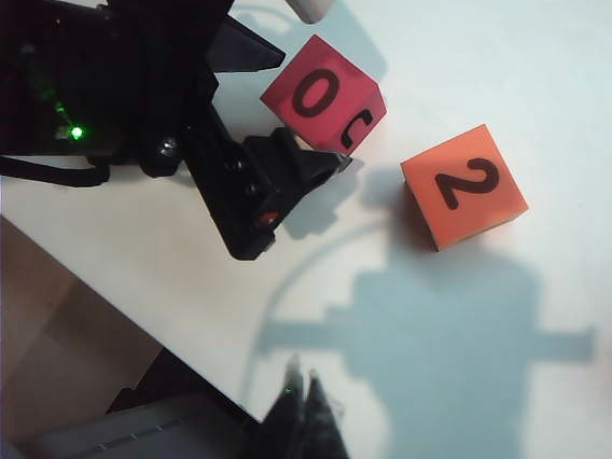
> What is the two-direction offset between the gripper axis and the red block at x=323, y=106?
1.1cm left; 2.0cm down.
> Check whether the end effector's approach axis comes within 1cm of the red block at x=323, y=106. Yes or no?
No.
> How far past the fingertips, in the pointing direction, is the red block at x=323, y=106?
20.7cm.
